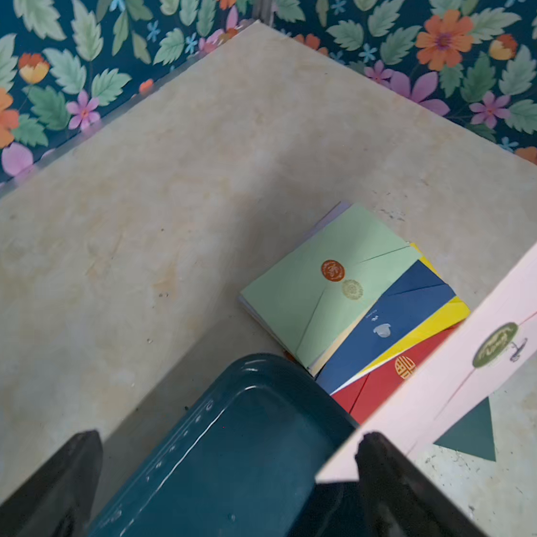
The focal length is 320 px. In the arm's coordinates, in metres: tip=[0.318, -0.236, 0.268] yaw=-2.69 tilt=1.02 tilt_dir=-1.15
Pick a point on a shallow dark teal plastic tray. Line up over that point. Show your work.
Shallow dark teal plastic tray: pixel (237, 474)
Going straight down, the gripper lands at: (224, 467)
Error right in the image: about 0.013 m
Error up in the image: about -0.005 m
Image right, in the arm's axes = (cos(yaw), sin(yaw)) = (cos(-2.69), sin(-2.69)) = (-0.900, -0.436)
Image up, in the arm's axes = (-sin(yaw), cos(yaw)) = (0.436, -0.900)
Move = error right * image right + error up * image up = 0.013 * (-0.900, -0.436) + (-0.005) * (0.436, -0.900) = (-0.014, -0.001) m
Target = tip + move = (0.318, -0.236) + (-0.014, -0.001) = (0.304, -0.237) m
Distance to move = sqrt((-0.014)^2 + (-0.001)^2) = 0.014 m
Lined up already (within 0.02 m)? 0.014 < 0.02, so yes
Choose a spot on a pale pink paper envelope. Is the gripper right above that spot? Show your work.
Pale pink paper envelope: pixel (511, 326)
Going straight down, the gripper lands at: (224, 467)
Error right in the image: about 0.146 m
Error up in the image: about 0.055 m
Image right, in the arm's axes = (cos(yaw), sin(yaw)) = (cos(-2.69), sin(-2.69)) = (-0.900, -0.436)
Image up, in the arm's axes = (-sin(yaw), cos(yaw)) = (0.436, -0.900)
Move = error right * image right + error up * image up = 0.146 * (-0.900, -0.436) + 0.055 * (0.436, -0.900) = (-0.107, -0.113) m
Target = tip + move = (0.318, -0.236) + (-0.107, -0.113) = (0.211, -0.349) m
Distance to move = sqrt((-0.107)^2 + (-0.113)^2) = 0.156 m
Lined up (within 0.02 m)? 0.156 >= 0.02, so no
